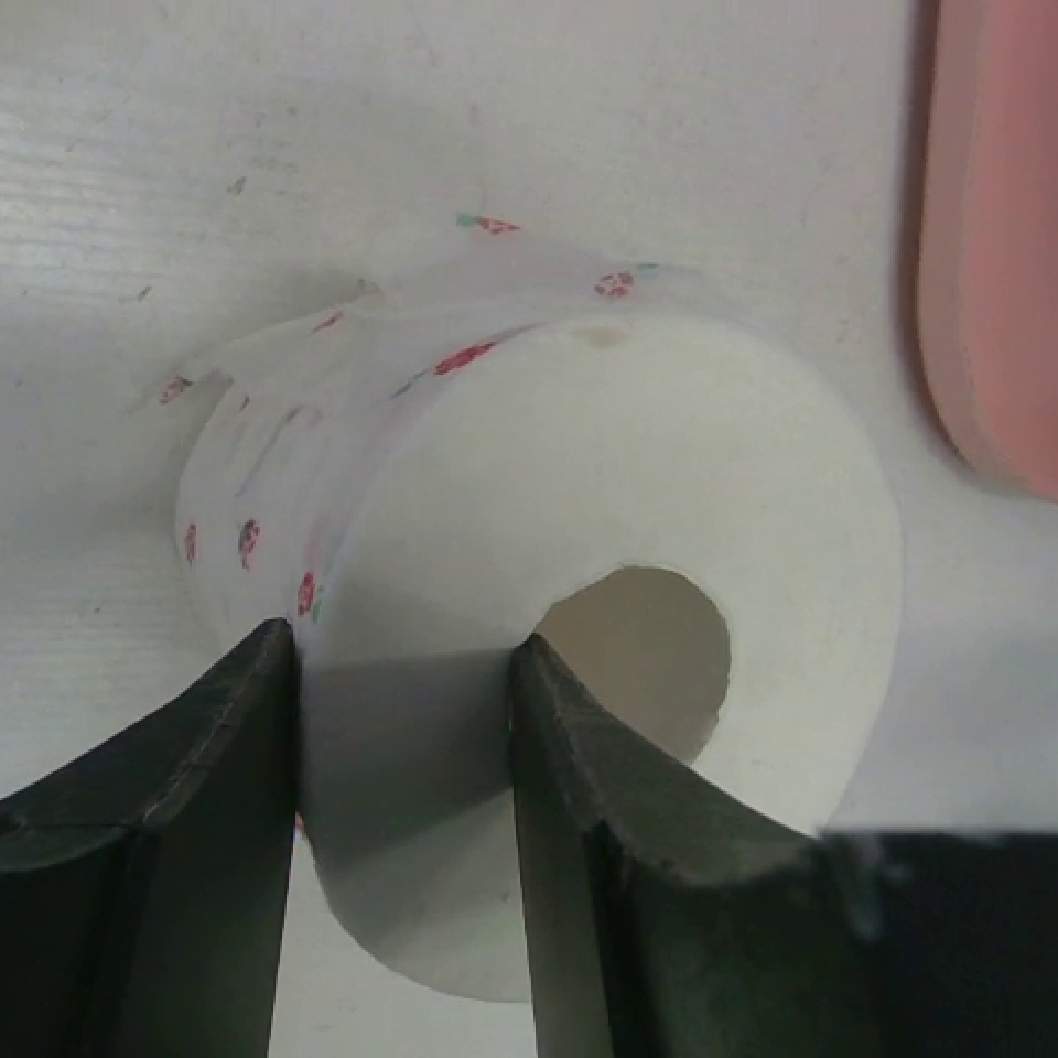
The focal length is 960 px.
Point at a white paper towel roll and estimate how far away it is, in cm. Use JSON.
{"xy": [512, 450], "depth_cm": 12.8}
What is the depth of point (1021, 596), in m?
0.387
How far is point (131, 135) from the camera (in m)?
0.216
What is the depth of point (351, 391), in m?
0.150
